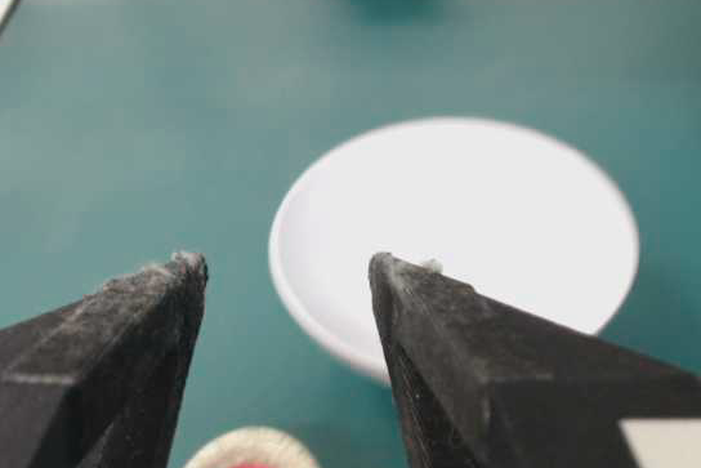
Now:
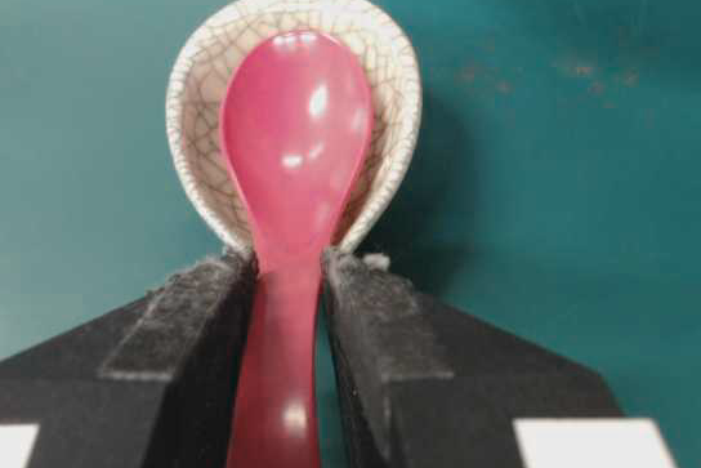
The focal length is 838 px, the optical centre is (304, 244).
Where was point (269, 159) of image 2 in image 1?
out of view
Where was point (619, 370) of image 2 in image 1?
out of view
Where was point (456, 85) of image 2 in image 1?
out of view
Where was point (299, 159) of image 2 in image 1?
out of view
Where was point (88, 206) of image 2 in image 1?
out of view
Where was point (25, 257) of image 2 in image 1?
out of view
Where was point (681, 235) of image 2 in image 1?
out of view
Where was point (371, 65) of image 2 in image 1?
out of view
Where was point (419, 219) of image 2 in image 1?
out of view
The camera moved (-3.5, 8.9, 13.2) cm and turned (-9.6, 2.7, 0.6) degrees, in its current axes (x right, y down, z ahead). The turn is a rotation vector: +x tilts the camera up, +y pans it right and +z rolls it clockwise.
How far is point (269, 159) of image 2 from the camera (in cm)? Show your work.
Match in image 1: out of view, so can't triangulate
Estimated depth: about 20.9 cm
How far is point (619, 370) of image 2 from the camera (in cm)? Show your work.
Match in image 1: out of view, so can't triangulate
Estimated depth: about 19.0 cm
